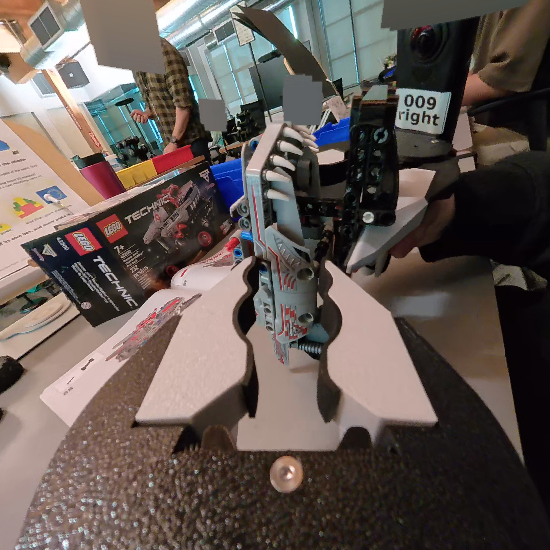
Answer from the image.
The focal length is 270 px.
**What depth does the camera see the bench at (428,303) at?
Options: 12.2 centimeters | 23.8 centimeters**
23.8 centimeters

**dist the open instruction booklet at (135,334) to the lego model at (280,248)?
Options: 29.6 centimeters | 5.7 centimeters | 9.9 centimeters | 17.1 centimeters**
29.6 centimeters

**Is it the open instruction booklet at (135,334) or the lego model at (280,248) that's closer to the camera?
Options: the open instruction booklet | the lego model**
the lego model

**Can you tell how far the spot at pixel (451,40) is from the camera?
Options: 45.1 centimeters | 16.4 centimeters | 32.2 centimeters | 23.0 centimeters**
16.4 centimeters

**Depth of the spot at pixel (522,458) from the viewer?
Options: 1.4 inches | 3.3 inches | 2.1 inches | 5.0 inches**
5.0 inches

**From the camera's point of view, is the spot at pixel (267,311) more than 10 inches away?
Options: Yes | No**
No

